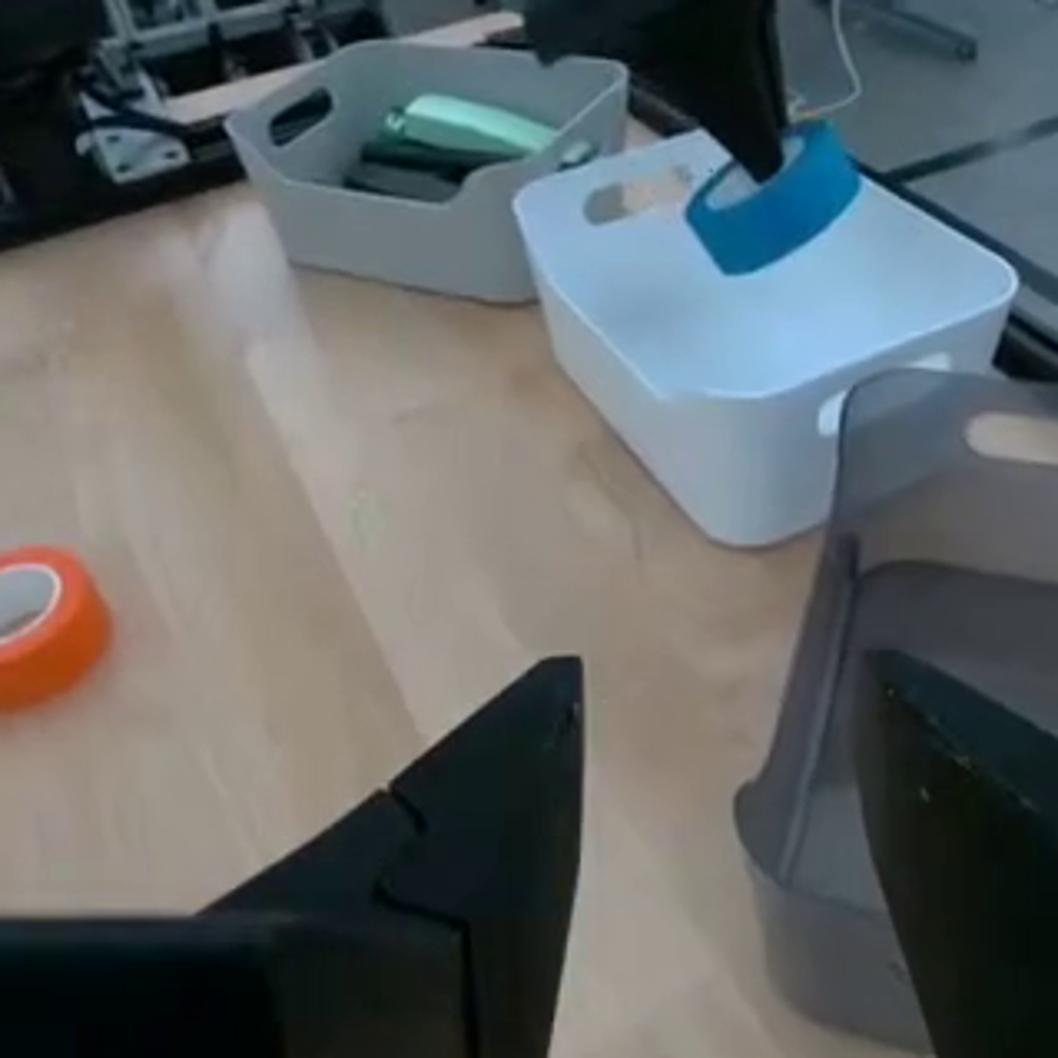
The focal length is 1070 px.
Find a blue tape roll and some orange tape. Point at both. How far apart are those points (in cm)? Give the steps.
Blue tape roll: at (764, 223), depth ≈ 39.4 cm
Orange tape: at (14, 631), depth ≈ 41.1 cm
Difference across the image ≈ 32.5 cm
Depth difference = 41.1 - 39.4 = 1.7 cm
Straight-line distance = √(difference across the image² + depth difference²) = √(32.5² + 1.7²) = 32.5 cm
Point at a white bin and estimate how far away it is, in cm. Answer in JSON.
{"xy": [714, 359], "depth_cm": 50.5}
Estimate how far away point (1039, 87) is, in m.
2.870
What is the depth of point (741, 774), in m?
0.346
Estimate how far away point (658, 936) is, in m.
0.308
